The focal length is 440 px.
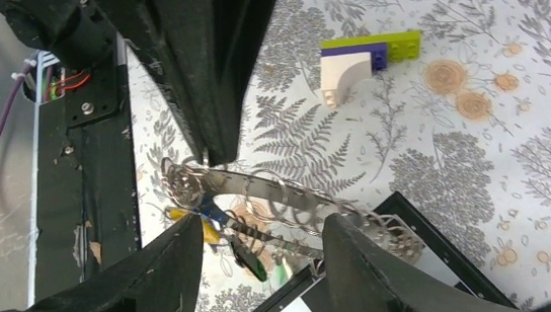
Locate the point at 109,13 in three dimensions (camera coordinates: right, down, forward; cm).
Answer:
(-5.6, -4.8, 14.7)

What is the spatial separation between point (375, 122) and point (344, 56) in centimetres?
7.1

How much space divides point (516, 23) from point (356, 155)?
8.18 inches

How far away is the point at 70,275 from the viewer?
0.438 m

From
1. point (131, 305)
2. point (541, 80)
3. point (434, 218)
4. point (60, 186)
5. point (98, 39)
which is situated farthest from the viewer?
point (98, 39)

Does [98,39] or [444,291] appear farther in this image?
[98,39]

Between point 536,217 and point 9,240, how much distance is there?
20.72 inches

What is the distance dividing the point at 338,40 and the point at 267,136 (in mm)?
120

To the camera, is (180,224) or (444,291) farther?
(180,224)

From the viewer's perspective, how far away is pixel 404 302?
0.241 feet

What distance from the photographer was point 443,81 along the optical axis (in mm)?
434

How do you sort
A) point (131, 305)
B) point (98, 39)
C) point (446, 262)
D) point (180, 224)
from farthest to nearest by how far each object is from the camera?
1. point (98, 39)
2. point (446, 262)
3. point (180, 224)
4. point (131, 305)

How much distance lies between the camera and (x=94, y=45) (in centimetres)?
52.2

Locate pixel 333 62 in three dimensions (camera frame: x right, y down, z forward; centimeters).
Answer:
(5.7, -9.1, 43.3)

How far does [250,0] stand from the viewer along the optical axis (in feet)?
0.593

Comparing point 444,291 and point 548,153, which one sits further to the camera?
point 548,153

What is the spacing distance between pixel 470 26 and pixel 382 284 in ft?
1.429

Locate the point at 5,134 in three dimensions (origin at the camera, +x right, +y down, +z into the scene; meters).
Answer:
(-0.340, -0.027, 0.540)

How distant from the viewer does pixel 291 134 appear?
1.475 feet

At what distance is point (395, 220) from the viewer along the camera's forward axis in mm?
369

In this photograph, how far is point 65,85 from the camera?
541mm

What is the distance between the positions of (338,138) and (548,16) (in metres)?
0.237

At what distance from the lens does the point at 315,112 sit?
1.485 feet
